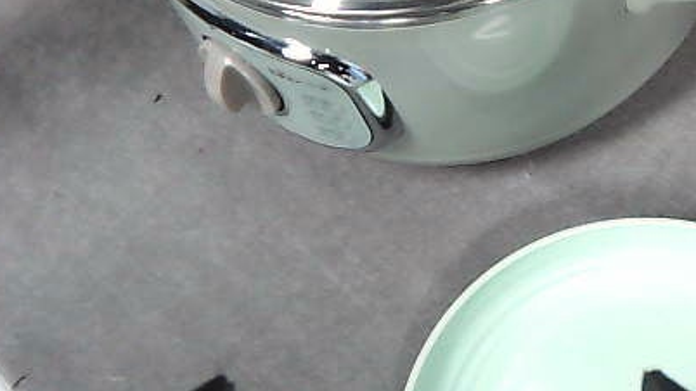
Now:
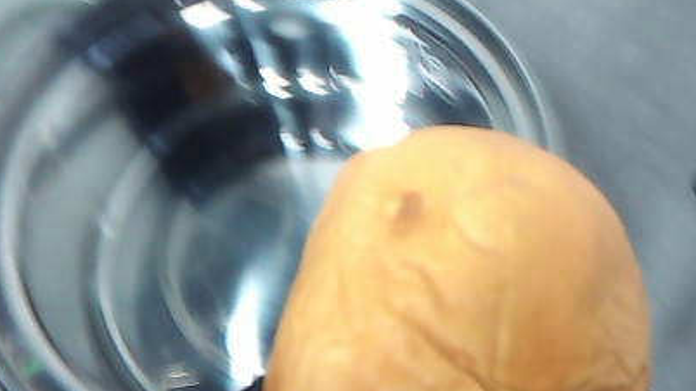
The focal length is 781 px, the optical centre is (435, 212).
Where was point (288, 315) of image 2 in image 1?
moved
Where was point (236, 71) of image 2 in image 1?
out of view
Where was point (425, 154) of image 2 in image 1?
moved
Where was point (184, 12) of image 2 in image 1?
out of view
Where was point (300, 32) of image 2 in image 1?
out of view
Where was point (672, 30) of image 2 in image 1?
out of view
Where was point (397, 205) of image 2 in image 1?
moved
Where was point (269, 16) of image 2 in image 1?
out of view
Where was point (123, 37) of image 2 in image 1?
out of view
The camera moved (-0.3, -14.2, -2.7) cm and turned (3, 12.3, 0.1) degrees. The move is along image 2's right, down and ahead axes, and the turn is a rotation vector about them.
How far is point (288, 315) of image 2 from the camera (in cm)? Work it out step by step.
Same point in image 1: it moved, so can't triangulate
Estimated depth ≈ 9.8 cm
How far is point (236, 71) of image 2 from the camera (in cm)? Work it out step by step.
Same point in image 1: out of view, so can't triangulate
Estimated depth ≈ 40.1 cm
